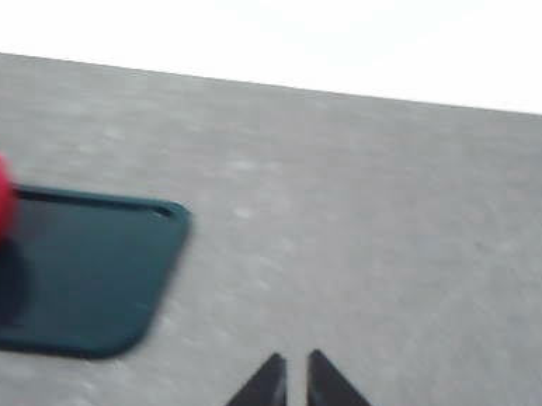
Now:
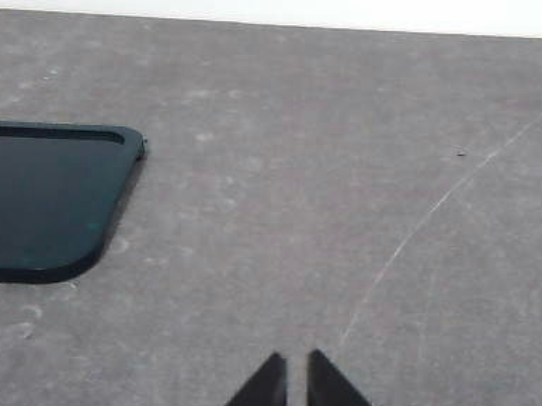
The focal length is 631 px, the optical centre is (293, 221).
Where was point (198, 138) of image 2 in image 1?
[239, 214]
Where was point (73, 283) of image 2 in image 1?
[122, 361]
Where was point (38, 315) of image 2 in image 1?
[91, 392]
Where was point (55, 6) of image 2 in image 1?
[114, 62]
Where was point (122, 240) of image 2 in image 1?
[165, 319]
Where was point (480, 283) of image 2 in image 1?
[483, 385]
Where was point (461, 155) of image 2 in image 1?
[478, 246]
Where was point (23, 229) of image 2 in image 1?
[81, 305]
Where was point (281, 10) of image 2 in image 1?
[322, 77]
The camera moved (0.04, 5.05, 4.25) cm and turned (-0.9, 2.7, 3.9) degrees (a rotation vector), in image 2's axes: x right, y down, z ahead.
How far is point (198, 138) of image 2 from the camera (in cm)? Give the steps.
In image 1: (239, 214)
Lens distortion: small
Without the rotation = (239, 214) rotated by (0.9, -2.7, -3.9) degrees = (208, 209)
Disparity in y = 209 - 138 = 71 px
Pixels from centre = 209 - 221 = -12 px
Depth = (focal length * move down - pixels from centre * move ahead) / disparity = (631 * 5.05 - (-12) * 4.25) / 71 = (3186.55 - (-51)) / 71 = 3237.55 / 71 = 45.6 cm
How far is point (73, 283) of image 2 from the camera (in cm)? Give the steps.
In image 1: (122, 361)
Lens distortion: small
Without the rotation = (122, 361) rotated by (0.9, -2.7, -3.9) degrees = (100, 365)
Disparity in y = 365 - 283 = 82 px
Pixels from centre = 365 - 221 = 144 px
Depth = (focal length * move down - pixels from centre * move ahead) / disparity = (631 * 5.05 - 144 * 4.25) / 82 = (3186.55 - 612) / 82 = 2574.55 / 82 = 31.4 cm
